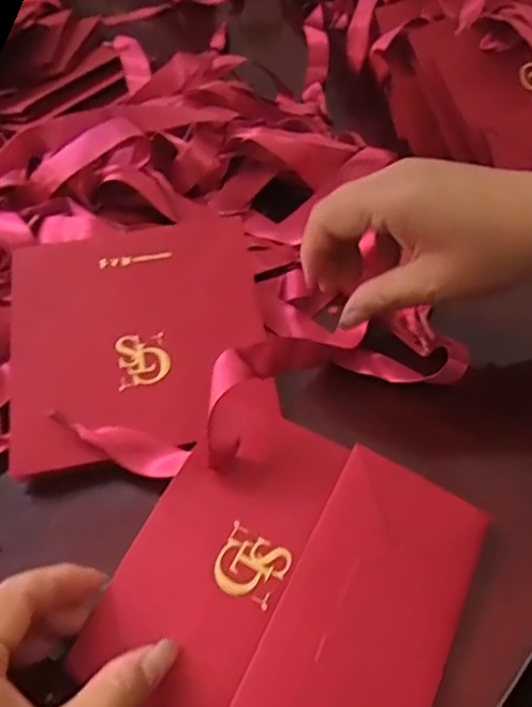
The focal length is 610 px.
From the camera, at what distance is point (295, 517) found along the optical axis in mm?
293

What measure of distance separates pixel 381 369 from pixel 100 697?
0.204 meters

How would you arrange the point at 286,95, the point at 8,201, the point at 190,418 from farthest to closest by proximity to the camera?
the point at 286,95 → the point at 8,201 → the point at 190,418

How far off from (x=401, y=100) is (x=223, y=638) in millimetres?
401

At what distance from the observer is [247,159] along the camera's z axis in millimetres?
427

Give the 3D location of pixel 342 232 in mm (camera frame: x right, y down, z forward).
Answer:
(37, -59, 291)

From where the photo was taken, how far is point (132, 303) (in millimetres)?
359

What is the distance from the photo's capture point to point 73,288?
1.157ft

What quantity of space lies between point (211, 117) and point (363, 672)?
0.357 metres

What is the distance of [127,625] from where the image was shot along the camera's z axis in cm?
27.6

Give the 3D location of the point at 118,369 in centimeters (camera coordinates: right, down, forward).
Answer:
(-8.1, 0.7, 34.2)

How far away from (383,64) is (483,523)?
0.365m

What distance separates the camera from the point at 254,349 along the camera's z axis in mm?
310

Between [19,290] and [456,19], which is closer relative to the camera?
[19,290]

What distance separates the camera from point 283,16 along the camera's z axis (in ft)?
2.397

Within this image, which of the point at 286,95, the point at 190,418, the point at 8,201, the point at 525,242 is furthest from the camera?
the point at 286,95

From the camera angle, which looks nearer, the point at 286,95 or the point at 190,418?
the point at 190,418

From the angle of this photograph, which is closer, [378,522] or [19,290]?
[378,522]

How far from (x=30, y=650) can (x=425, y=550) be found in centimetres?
17.3

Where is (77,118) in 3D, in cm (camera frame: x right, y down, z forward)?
(-13.0, -16.3, 41.0)

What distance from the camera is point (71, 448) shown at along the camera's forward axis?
0.323 meters

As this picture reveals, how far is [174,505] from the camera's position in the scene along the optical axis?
30.1cm

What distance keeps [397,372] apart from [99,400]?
164mm
